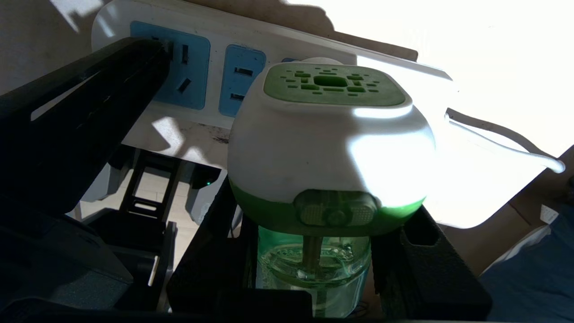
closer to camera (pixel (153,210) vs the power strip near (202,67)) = the power strip near (202,67)
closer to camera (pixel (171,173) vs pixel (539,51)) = pixel (539,51)
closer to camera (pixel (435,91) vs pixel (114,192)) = pixel (435,91)
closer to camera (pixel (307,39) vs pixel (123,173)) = pixel (307,39)
